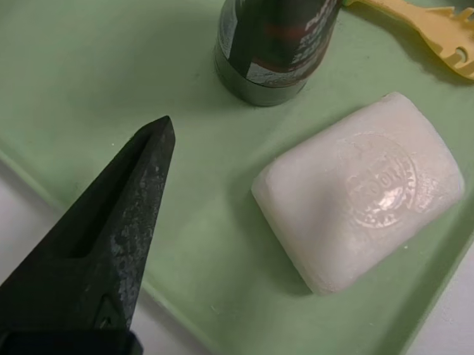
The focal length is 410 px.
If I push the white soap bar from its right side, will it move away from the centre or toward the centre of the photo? toward the centre
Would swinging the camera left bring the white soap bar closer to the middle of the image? no
